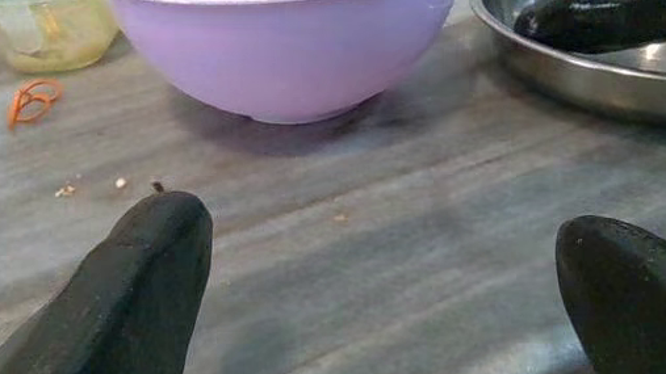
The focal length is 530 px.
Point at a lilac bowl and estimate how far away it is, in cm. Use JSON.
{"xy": [283, 12], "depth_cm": 14.8}
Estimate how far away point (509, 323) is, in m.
0.133
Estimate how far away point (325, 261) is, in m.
0.153
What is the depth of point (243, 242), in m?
0.162
